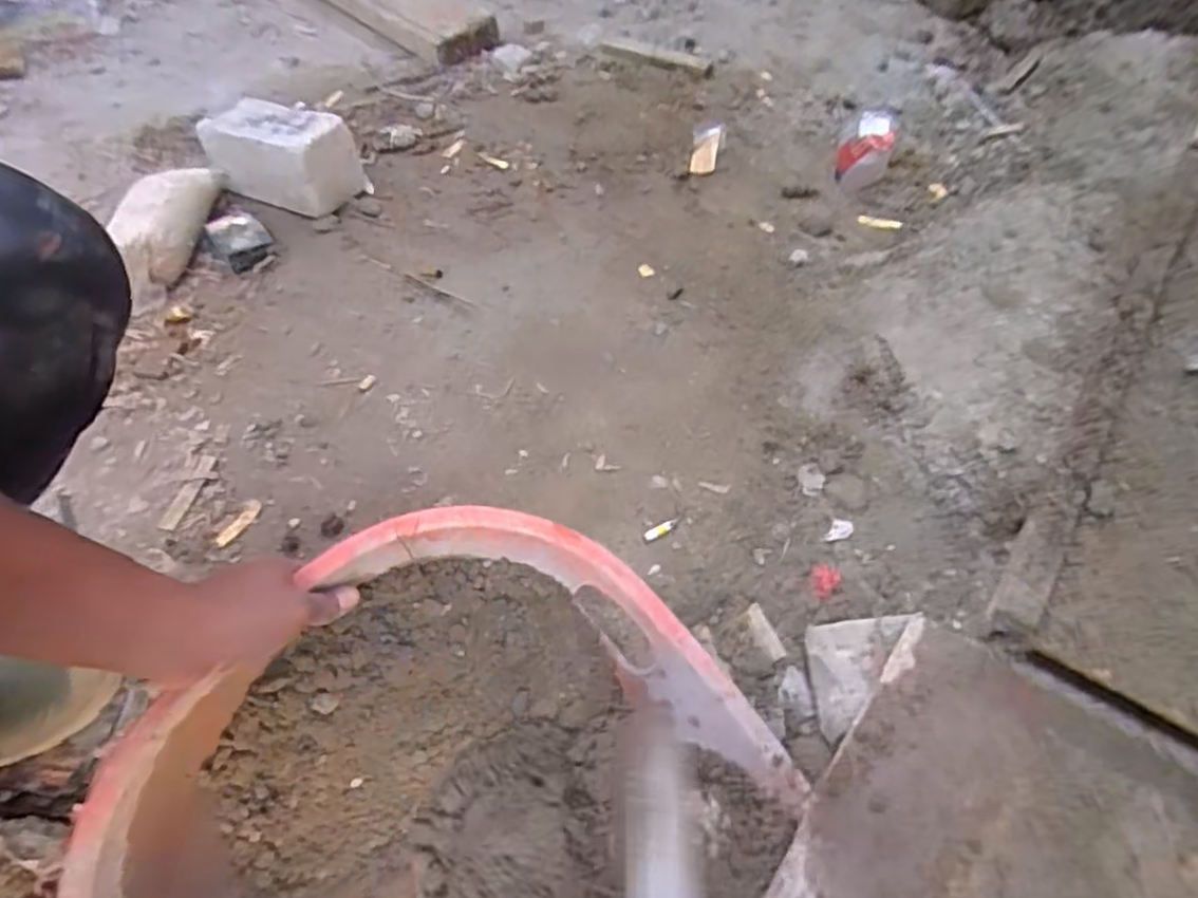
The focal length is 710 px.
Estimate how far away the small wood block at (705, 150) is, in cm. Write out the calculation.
Edges: (710, 126), (700, 175)
Real size ~ 7.9 cm
Apparent size = sqrt((710 - 700)**2 + (175 - 126)**2) = 50 px
Distance = focal length * real size / apparent size = 710 * 7.9 / 50 = 112.2 cm
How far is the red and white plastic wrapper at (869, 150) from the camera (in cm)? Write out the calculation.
Edges: (876, 109), (852, 191)
Real size ~ 12.7 cm
Apparent size = sqrt((876 - 852)**2 + (191 - 109)**2) = 85 px
Distance = focal length * real size / apparent size = 710 * 12.7 / 85 = 106.1 cm
